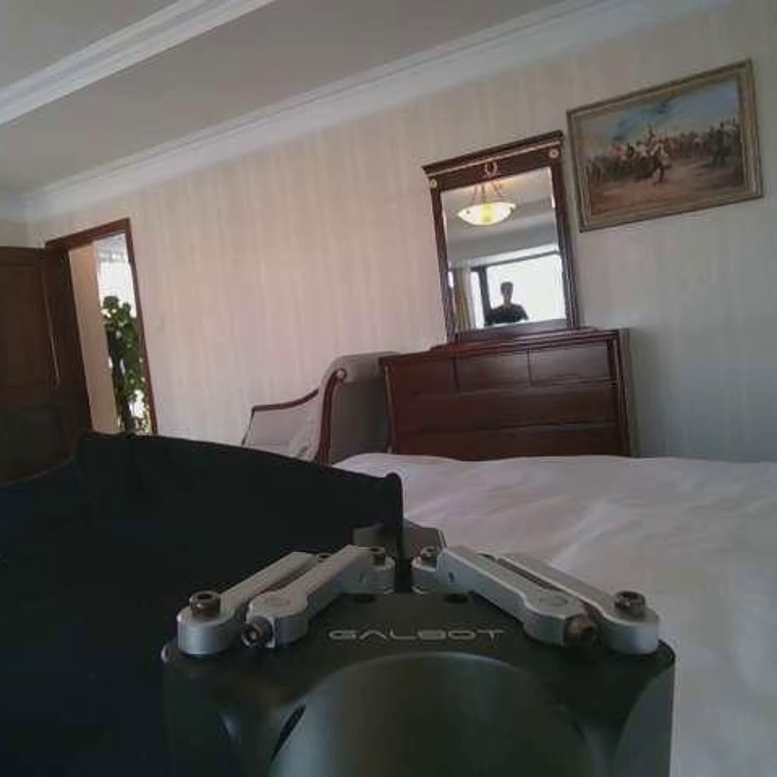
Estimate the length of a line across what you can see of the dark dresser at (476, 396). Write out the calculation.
Real size ≈ 113.2 cm
Edges: (387, 400), (625, 391)
Apparent size = √((625 − 387)² + (400 − 391)²) = 238 px
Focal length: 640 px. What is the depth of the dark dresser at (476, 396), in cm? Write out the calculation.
Distance = focal length × real size ÷ apparent size = 640 × 113.2 ÷ 238 = 304.4 cm
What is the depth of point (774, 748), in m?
0.406
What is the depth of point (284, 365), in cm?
411.3
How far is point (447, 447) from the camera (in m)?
3.125
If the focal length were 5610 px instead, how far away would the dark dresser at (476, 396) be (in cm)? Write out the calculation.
Distance = focal length × real size ÷ apparent size = 5610 × 113.2 ÷ 238 = 2668.3 cm
